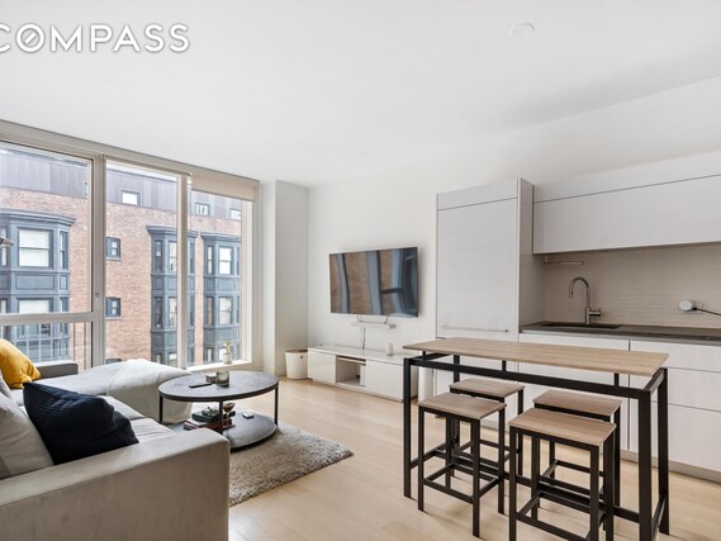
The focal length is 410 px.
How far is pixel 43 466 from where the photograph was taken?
145 cm

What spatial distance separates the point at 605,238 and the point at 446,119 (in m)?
1.61

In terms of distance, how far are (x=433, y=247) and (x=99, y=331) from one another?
3.56m

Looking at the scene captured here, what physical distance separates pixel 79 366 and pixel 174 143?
7.91ft

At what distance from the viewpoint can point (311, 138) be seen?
4054mm

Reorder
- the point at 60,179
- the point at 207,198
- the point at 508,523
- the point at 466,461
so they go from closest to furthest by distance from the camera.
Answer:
the point at 508,523 < the point at 466,461 < the point at 60,179 < the point at 207,198

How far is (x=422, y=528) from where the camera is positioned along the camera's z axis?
2058mm

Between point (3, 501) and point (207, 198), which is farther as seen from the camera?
point (207, 198)

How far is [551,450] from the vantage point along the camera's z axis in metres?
2.24

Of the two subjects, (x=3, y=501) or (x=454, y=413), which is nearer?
(x=3, y=501)

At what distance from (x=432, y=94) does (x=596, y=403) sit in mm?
2344

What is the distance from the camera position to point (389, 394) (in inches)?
170

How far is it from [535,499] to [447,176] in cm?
321

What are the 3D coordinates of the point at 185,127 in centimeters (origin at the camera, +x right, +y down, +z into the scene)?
(-159, -131, 378)

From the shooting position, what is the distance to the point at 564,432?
5.65ft

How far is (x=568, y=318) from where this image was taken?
3.47 meters

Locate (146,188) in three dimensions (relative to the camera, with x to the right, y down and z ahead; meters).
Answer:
(-2.40, -0.92, 4.65)

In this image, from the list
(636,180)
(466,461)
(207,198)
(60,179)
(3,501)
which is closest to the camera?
(3,501)

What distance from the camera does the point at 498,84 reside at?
9.60 feet

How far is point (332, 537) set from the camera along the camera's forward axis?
6.58 feet

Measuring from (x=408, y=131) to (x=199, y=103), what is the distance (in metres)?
1.81

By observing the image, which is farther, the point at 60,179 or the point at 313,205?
the point at 313,205

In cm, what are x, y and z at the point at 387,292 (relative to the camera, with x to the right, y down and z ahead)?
(31, 25, 478)
